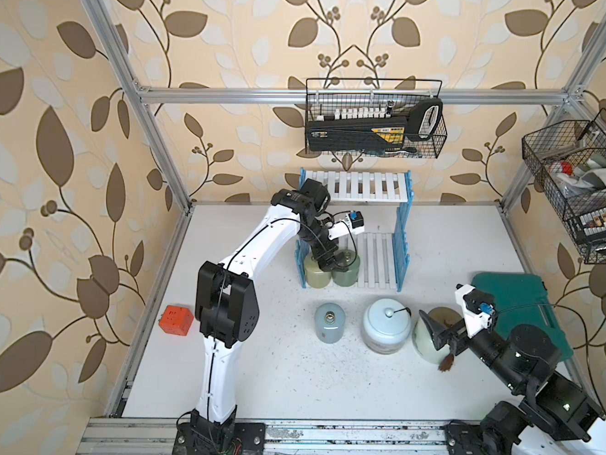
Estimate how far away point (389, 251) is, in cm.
107.6
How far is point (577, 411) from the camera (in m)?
0.501
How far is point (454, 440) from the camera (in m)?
0.750
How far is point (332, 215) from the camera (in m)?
0.790
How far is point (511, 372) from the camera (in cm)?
55.5
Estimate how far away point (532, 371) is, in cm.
51.4
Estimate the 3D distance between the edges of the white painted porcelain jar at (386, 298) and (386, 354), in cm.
13.5
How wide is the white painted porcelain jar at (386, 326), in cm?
12.0
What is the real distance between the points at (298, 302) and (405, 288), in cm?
32.2
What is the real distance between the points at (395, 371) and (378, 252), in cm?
36.3
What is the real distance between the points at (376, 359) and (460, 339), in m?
0.321
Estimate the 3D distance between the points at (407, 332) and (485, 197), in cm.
68.9
